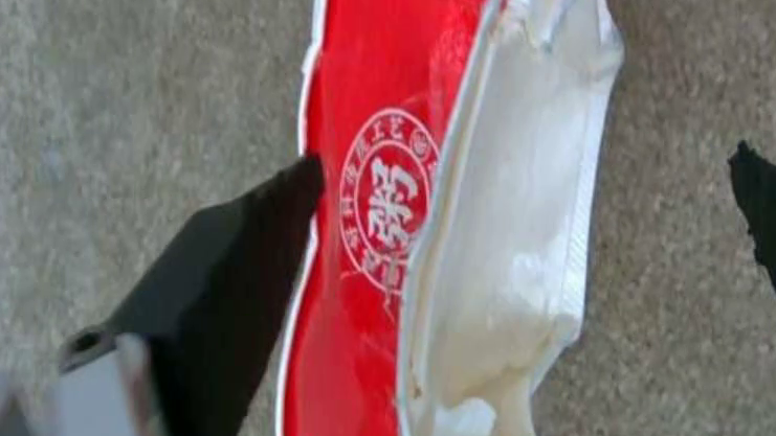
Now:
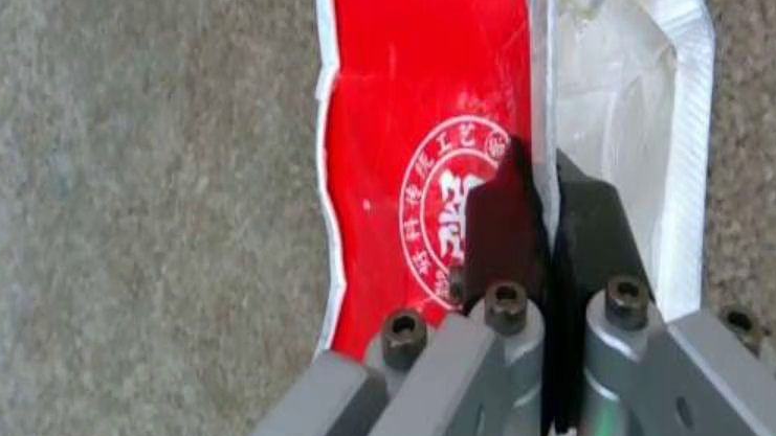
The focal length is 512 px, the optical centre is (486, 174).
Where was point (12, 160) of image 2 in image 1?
[7, 159]
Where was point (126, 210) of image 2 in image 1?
[110, 195]
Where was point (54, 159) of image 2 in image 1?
[46, 155]
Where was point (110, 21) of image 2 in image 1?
[93, 34]
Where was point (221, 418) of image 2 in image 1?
hidden
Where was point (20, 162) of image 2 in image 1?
[15, 160]
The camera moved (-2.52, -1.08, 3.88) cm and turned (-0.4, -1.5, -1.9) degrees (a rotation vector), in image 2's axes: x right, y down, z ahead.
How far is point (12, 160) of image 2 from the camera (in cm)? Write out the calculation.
In image 1: (7, 159)
Lens distortion: small
Corrected for the turn = (7, 159) rotated by (0.4, 1.5, 1.9) degrees = (32, 141)
Parallax in x = 32 - 12 = 20 px
Pixels from centre = 32 - 486 = -454 px
Depth = (focal length * move right - pixels from centre * move ahead) / parallax = (512 * (-2.52) - (-454) * 3.88) / 20 = (-1290.24 - (-1761.52)) / 20 = 471.28 / 20 = 23.6 cm
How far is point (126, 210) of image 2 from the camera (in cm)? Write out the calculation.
In image 1: (110, 195)
Lens distortion: small, but non-square pixels can throw off triangulation
Depth ~ 20.0 cm
